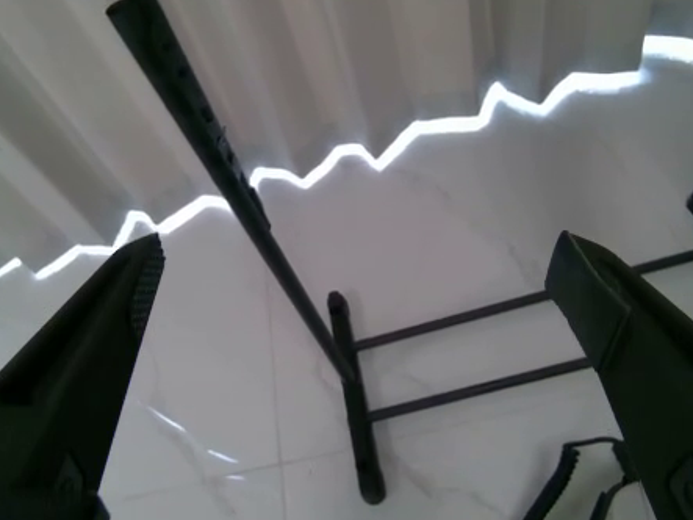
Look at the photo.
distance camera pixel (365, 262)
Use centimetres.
106.7 cm
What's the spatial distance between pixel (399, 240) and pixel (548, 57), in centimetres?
49.4 cm
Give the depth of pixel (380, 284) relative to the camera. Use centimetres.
102.7 cm
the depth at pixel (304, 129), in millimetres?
1160 mm
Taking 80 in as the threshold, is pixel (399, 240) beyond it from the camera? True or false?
false
